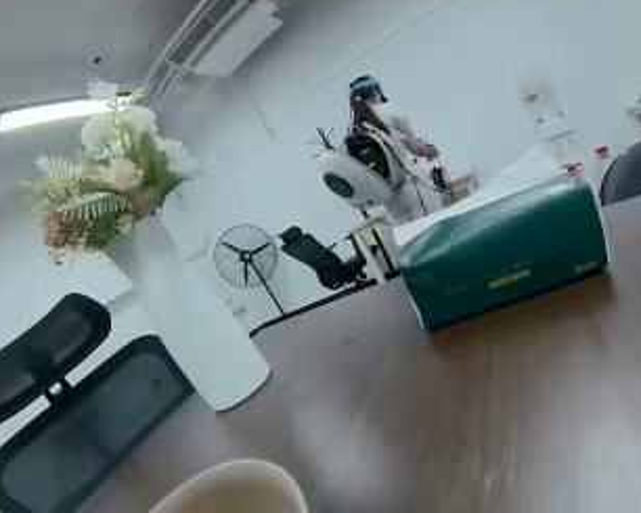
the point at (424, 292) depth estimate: 0.249 m.
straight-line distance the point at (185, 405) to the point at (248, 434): 0.259 m.
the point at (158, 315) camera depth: 0.326 m.
